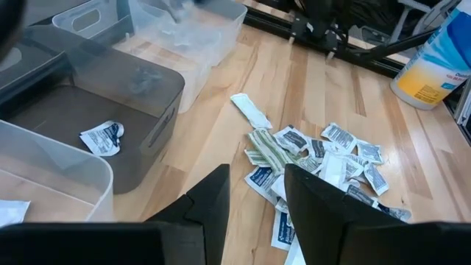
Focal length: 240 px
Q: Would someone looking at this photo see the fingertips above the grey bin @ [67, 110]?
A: No.
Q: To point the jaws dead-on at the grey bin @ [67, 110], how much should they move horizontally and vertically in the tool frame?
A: 23.4 cm to the left, 2.1 cm down.
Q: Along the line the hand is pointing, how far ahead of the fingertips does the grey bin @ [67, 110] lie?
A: 20.5 cm.
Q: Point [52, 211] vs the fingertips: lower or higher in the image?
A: Lower.
